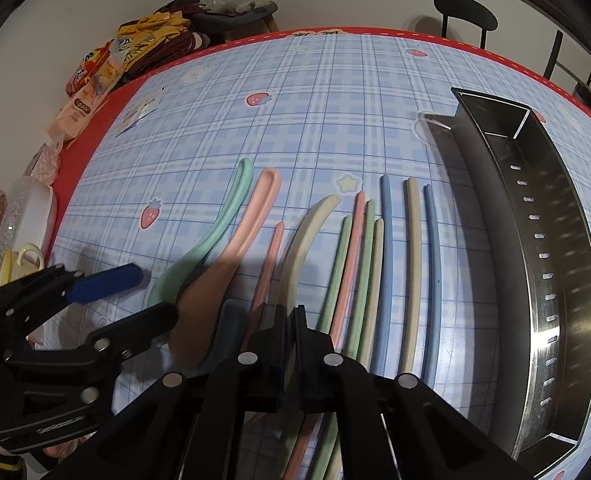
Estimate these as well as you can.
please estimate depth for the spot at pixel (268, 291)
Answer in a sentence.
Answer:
The depth is 5.8 inches.
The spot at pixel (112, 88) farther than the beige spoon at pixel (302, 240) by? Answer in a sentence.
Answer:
Depth difference is 11.1 inches.
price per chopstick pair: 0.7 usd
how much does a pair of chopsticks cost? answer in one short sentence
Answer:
a pair of chopsticks costs 0.7 usd.
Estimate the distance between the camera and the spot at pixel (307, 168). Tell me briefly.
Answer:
Roughly 6.9 inches.
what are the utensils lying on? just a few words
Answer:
a blue and white checked tablecloth
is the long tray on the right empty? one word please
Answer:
yes
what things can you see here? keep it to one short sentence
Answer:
there are colourful spoons and chopsticks, a metal tray, some snack packets, a couple of dark seats and black gripper parts.
